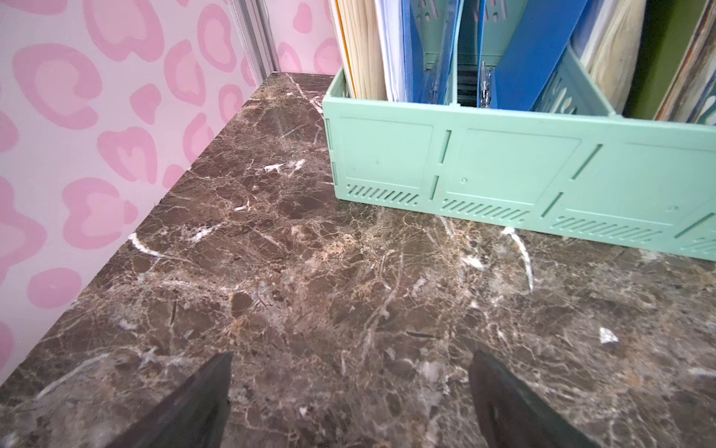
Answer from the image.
In order to align with the green file organizer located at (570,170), should the arm translate left or right? Answer in a sentence.
Answer:
That's right.
Measured only along the gripper's pointing direction, how far away from the fingertips is the green file organizer? Tell me briefly.
Answer:
Close to 8.9 cm.
